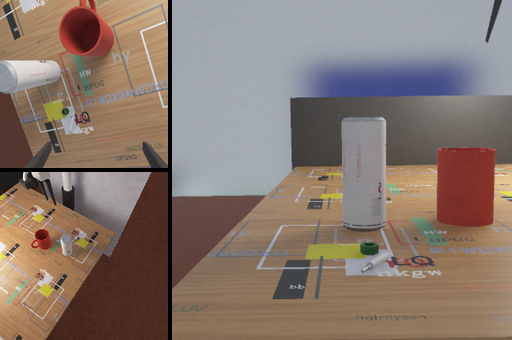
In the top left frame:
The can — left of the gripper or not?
Yes

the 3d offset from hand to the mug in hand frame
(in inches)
Left: 1.0 inches, up: 5.5 inches, forward: 7.9 inches

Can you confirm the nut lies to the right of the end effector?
No

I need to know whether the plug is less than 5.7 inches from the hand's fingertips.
No

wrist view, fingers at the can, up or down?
Up

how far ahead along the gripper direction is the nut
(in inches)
Approximately 8.9 inches

